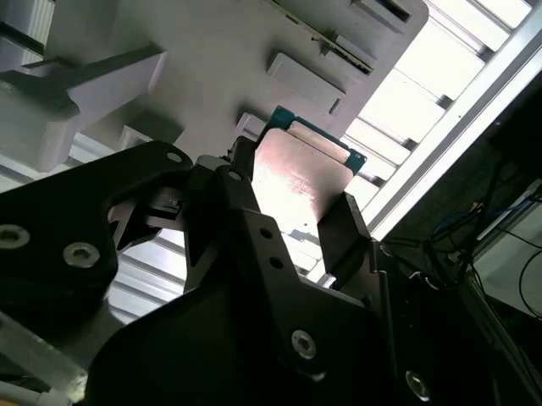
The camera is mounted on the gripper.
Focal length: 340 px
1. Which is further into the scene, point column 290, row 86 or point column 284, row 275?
Probably point column 290, row 86.
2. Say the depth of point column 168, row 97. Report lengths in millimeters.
I'd say 251 mm.
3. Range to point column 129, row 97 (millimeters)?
I'd estimate 211 mm.
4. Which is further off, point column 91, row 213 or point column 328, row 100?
I think point column 328, row 100.
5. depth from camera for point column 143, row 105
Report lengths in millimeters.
The depth is 254 mm.
